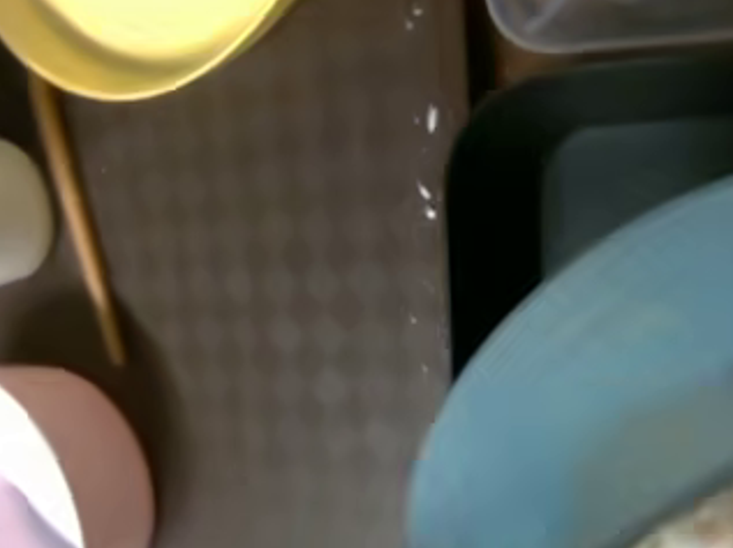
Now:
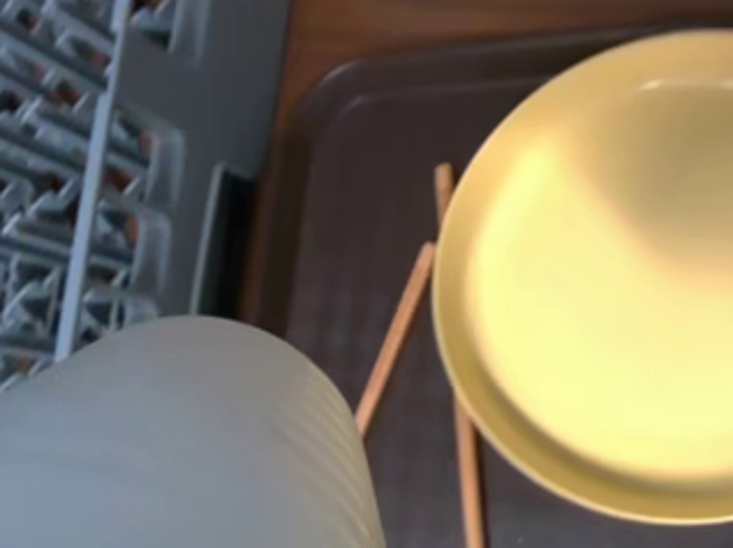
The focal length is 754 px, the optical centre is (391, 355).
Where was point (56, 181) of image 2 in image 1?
out of view
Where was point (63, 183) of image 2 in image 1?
out of view
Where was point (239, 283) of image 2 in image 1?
out of view
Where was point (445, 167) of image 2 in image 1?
out of view
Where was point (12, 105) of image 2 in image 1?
out of view
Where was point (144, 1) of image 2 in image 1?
out of view
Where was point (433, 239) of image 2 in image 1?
out of view
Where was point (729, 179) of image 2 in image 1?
out of view
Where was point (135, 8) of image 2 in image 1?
out of view
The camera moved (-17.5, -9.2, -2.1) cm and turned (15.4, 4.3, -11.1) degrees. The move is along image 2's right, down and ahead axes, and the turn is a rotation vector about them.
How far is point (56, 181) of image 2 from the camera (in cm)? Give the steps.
In image 1: out of view, so can't triangulate
Depth by eye ~ 44.8 cm
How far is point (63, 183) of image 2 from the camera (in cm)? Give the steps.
In image 1: out of view, so can't triangulate
Depth by eye ~ 44.5 cm
